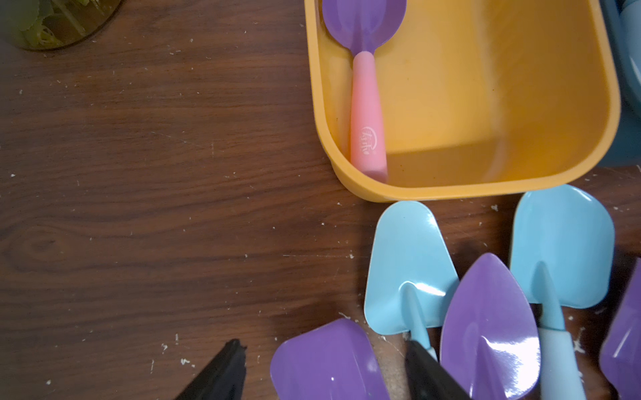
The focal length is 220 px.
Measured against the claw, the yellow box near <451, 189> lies right.
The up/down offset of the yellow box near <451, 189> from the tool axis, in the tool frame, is 1.7 inches up.
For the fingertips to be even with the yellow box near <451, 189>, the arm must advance 1.9 inches.
